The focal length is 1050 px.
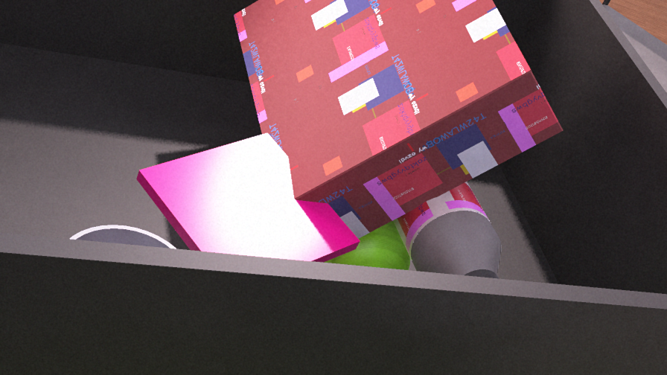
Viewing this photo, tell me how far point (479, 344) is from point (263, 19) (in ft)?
1.031

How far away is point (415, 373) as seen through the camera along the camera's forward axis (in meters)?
0.528

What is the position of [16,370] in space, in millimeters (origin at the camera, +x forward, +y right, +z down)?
(462, -140, 81)

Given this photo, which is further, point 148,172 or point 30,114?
point 30,114

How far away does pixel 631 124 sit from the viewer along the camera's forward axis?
747 mm

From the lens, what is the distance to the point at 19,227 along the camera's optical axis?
659 millimetres

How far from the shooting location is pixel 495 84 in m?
0.590

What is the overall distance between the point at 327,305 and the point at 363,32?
251mm

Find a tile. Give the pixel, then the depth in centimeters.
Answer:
[245,204], 59.8 centimeters

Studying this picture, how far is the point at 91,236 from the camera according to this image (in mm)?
636

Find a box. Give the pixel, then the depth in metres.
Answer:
(389, 98), 0.626 metres

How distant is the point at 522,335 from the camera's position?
1.725 feet

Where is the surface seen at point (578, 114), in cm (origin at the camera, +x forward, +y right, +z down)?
(80.9, 18.9, -5.7)

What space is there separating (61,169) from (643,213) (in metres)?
0.401

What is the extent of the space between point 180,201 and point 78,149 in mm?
181

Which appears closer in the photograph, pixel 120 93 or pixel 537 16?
pixel 120 93

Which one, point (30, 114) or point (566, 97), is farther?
point (566, 97)

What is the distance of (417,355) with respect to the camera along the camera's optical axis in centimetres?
51.8

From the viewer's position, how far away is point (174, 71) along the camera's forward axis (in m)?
0.845
